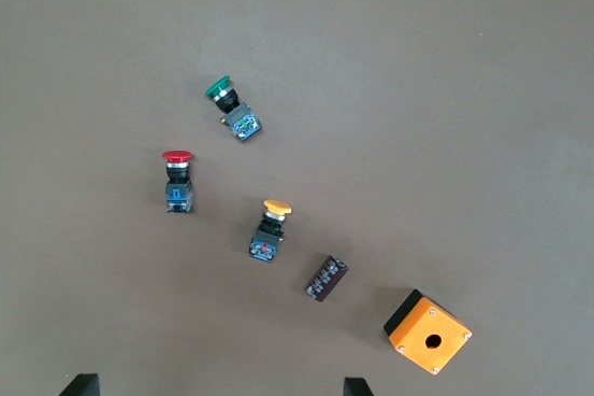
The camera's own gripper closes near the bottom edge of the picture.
**How far off are the gripper fingertips from the green cap located at (222, 83), in cm? Digits only.**
43.0

